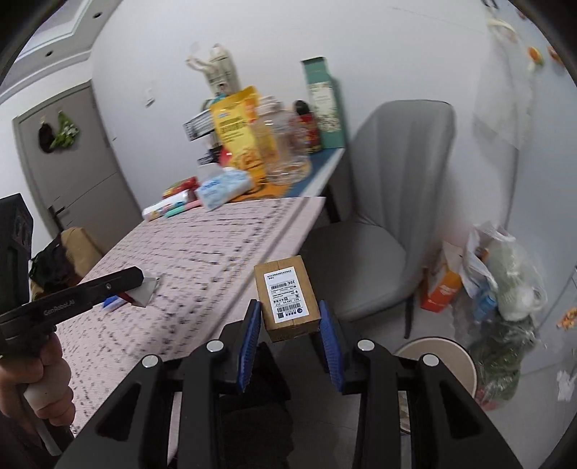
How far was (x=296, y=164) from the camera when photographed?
1.691 ft

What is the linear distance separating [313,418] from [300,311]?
2.774 ft

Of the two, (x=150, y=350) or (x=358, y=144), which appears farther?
(x=358, y=144)

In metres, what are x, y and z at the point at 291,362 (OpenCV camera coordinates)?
(0.015, 0.516, 0.905)

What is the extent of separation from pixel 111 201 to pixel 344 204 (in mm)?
1899

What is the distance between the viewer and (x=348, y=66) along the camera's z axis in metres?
0.57

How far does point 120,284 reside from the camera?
0.448 feet

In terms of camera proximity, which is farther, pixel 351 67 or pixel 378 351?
pixel 351 67

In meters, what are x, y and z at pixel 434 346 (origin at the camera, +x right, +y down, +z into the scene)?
(0.356, 0.242, 0.415)

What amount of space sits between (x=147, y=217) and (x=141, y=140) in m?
1.02

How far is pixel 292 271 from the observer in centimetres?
13.2

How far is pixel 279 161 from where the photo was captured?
51.4 centimetres

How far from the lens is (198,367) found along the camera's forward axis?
0.205ft

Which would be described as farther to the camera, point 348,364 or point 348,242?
point 348,242

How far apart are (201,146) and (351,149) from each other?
0.80m

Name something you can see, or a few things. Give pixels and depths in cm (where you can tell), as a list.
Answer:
- small brown cardboard box (289,302): 11.9 cm
- grey chair (383,216): 75.7 cm
- round beige bin (446,358)

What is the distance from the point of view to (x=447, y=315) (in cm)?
81.5

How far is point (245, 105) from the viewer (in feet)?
1.80
